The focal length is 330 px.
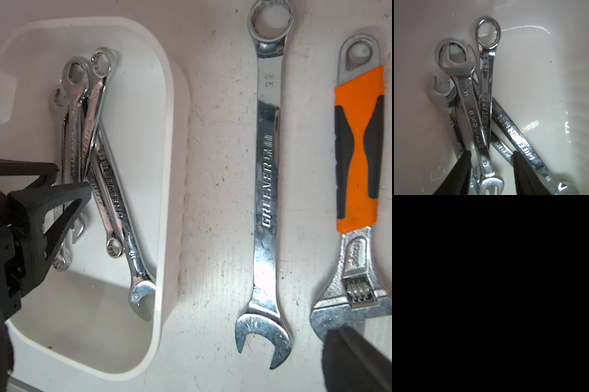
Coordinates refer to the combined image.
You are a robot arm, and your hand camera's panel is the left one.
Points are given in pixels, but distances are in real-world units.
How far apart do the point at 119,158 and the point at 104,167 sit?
16 millimetres

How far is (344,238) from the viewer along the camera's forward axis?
0.238m

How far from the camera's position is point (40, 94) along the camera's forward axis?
0.301 metres

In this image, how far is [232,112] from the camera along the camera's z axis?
25.5 centimetres

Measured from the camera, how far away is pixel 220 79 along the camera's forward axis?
0.254 m

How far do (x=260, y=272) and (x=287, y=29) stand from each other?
17.0 cm

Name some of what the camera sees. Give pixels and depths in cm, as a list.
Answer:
- storage box (168, 172): 21.4 cm

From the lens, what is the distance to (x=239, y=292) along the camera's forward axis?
0.278m

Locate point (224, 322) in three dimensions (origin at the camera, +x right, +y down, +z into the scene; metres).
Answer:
(0.023, 0.097, 0.287)

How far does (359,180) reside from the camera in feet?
0.734

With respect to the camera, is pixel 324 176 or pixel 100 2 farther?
pixel 100 2

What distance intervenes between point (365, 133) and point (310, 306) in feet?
0.414

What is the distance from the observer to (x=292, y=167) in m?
0.248

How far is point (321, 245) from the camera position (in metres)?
0.253

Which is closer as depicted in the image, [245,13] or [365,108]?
[365,108]

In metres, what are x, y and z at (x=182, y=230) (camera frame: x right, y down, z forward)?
(-0.013, 0.027, 0.287)

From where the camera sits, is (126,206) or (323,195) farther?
(126,206)

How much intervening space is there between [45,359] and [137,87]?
0.967 feet
